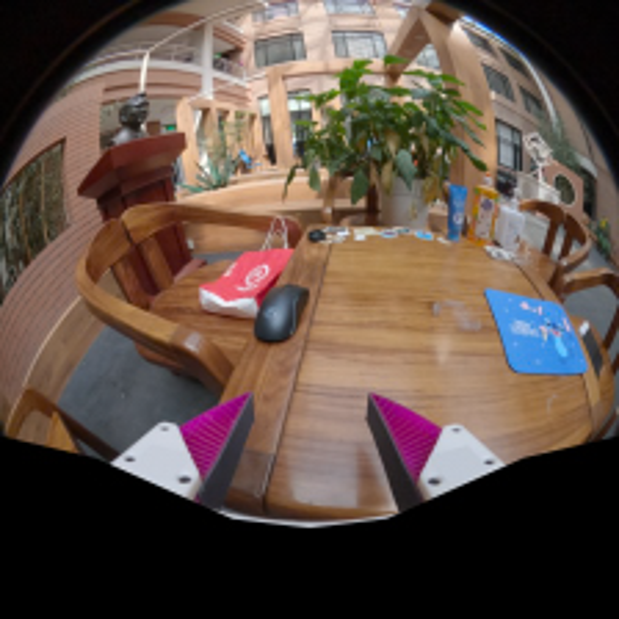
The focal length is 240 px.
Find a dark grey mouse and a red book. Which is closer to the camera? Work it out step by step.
Dark grey mouse: at (280, 310), depth ≈ 34.0 cm
Red book: at (247, 277), depth ≈ 74.5 cm
Compare the depths: 34.0 < 74.5
Closer to the camera: dark grey mouse
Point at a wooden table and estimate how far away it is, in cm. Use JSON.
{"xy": [388, 346], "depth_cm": 30.8}
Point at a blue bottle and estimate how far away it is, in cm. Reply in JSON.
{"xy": [457, 208], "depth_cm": 51.6}
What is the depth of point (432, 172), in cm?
80.5
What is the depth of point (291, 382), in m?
0.275
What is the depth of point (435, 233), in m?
0.607
